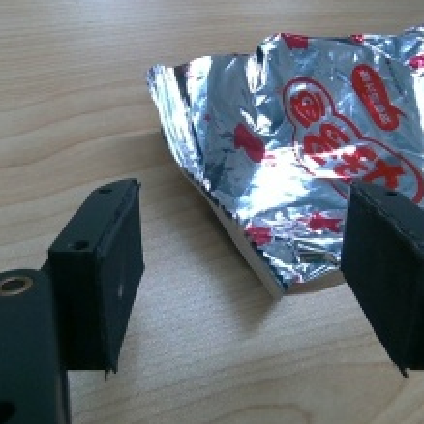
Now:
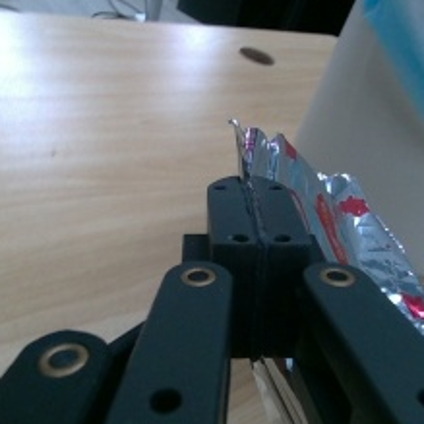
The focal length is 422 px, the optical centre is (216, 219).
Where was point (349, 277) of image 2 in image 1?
on the gripper
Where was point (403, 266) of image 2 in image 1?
moved
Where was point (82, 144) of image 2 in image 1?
out of view
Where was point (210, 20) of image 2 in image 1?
out of view
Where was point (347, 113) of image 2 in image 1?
out of view
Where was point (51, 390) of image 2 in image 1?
on the gripper
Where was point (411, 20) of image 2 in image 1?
out of view
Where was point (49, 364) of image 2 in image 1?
on the gripper
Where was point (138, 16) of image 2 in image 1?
out of view
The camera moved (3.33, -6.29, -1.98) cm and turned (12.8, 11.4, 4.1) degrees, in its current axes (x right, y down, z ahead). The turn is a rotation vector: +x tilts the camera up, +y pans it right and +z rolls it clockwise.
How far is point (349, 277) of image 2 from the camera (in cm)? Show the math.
In image 1: it moves with the camera, so can't triangulate
Estimated depth ≈ 8.0 cm
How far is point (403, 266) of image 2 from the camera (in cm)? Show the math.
In image 1: it moved, so can't triangulate
Estimated depth ≈ 11.5 cm
